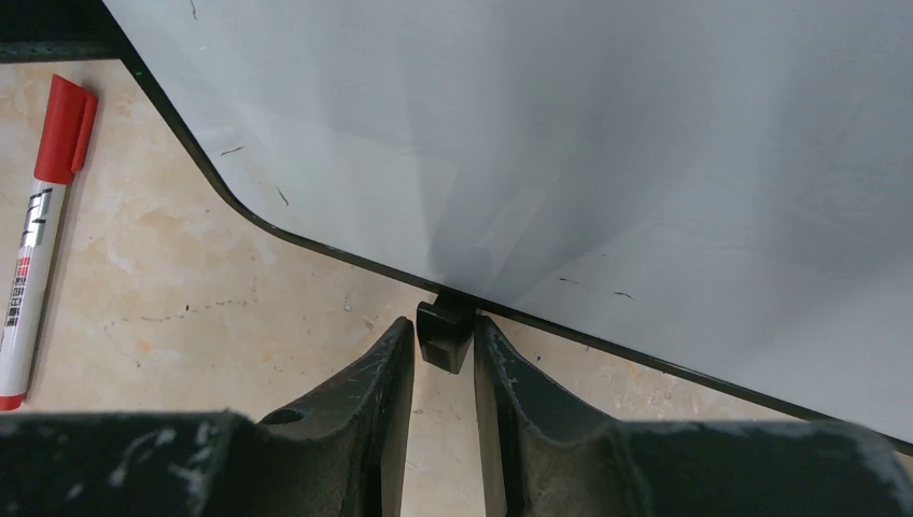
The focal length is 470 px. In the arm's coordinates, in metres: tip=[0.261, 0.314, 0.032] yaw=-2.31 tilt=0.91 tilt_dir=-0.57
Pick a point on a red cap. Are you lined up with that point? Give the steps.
Red cap: at (68, 117)
Going straight down, the gripper lands at: (444, 325)
Offset right in the picture ≈ -0.154 m
Offset up in the picture ≈ 0.077 m
Picture right, in the arm's axes = (cos(yaw), sin(yaw)) = (cos(-2.31), sin(-2.31)) = (-0.674, -0.739)
Picture up, in the arm's axes = (-sin(yaw), cos(yaw)) = (0.739, -0.674)
Move = offset right × picture right + offset up × picture up = -0.154 × (-0.674, -0.739) + 0.077 × (0.739, -0.674) = (0.161, 0.062) m
New position = tip + move = (0.261, 0.314) + (0.161, 0.062) = (0.422, 0.376) m
Length of the move = √(0.161² + 0.062²) = 0.173 m
Lined up (within 0.02 m)? 0.173 ≥ 0.02, so no
